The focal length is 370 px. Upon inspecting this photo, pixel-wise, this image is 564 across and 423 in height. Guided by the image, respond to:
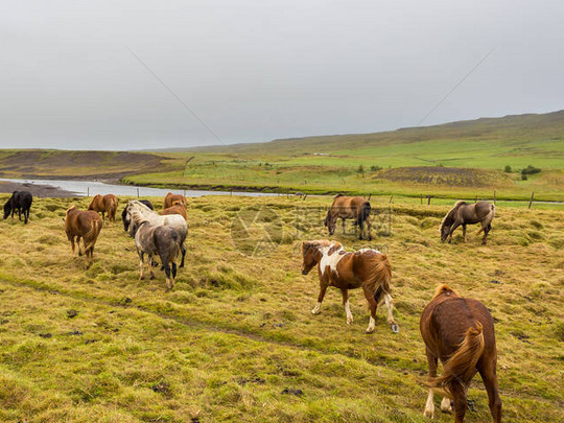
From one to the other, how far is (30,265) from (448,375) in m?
15.7

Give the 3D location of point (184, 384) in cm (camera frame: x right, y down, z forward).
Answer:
(-169, 306, 655)

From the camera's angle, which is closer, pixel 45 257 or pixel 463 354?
pixel 463 354

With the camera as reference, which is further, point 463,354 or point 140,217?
point 140,217

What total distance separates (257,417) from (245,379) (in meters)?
1.37

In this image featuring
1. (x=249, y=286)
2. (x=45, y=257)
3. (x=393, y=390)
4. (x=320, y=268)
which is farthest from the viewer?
(x=45, y=257)

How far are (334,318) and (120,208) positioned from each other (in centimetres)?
2561

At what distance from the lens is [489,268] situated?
1496cm

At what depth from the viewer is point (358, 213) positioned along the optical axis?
2068 centimetres

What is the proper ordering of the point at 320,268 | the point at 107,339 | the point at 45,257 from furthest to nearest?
the point at 45,257 → the point at 320,268 → the point at 107,339

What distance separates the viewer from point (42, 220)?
25.1 metres

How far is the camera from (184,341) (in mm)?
8719

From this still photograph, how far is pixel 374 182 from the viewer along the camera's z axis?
69.1 metres

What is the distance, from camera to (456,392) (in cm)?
496

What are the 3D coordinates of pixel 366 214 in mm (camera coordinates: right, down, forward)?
(4776, 231, 20703)

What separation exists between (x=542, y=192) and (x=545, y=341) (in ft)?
171

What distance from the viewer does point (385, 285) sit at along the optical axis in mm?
9143

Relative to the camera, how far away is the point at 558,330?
879 centimetres

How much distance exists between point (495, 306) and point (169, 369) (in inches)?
364

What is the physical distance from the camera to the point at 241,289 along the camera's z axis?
1268 cm

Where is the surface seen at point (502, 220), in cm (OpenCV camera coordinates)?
(1453, 66, 2346)

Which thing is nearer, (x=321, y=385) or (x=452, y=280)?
(x=321, y=385)

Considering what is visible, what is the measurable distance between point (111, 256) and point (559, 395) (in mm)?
15441
